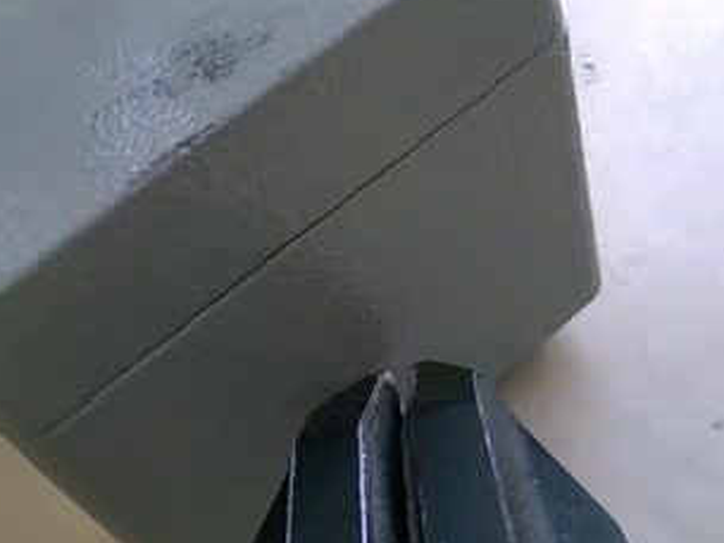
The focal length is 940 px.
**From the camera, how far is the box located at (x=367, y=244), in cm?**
9.6 cm

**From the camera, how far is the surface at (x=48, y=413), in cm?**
8.3 cm

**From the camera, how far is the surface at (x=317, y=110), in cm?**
8.6 cm

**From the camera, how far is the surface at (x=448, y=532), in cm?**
6.7 cm

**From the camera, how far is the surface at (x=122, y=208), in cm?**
7.9 cm

